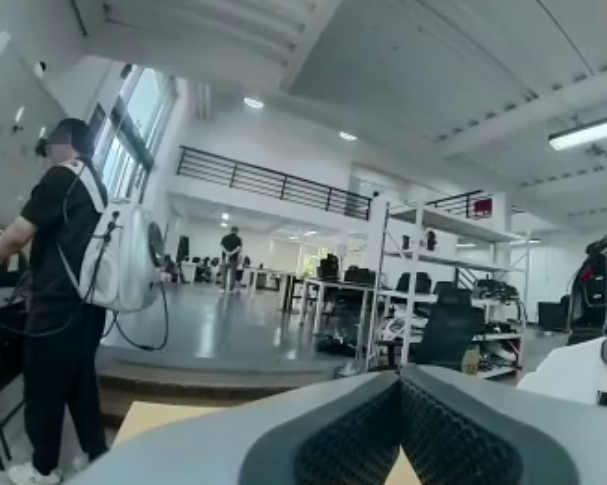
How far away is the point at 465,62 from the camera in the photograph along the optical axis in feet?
5.332

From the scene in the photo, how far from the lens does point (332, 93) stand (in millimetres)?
2488

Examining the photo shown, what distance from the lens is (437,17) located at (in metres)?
1.356

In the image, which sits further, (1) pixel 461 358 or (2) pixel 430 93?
(2) pixel 430 93

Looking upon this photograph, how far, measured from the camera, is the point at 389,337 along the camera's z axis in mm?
2328

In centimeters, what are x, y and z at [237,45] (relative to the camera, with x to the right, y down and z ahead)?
(-64.1, -162.9, 215.3)

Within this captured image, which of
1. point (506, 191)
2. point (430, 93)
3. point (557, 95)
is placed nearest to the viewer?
point (557, 95)

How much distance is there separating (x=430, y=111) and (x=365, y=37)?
1.036m

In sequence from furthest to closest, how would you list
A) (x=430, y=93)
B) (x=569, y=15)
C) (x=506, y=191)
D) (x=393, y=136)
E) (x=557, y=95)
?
(x=506, y=191), (x=393, y=136), (x=430, y=93), (x=557, y=95), (x=569, y=15)

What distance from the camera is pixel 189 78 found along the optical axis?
7.612ft

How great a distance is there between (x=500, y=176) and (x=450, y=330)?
8.972ft

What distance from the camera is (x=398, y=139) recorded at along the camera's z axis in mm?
2755

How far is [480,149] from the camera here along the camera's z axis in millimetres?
2731

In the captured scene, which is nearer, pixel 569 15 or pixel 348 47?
pixel 569 15

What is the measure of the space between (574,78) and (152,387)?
382.0 centimetres

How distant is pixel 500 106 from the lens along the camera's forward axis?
1929mm

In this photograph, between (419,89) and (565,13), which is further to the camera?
(419,89)

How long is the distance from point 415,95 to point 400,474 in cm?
265.0

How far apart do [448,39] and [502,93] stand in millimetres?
757

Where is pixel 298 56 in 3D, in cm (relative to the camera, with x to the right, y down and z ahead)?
(-10.5, -139.1, 192.8)

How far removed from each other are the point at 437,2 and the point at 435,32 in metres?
0.246

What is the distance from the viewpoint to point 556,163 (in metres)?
2.435

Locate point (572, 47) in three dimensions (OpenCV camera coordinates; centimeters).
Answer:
(168.5, -136.8, 105.3)
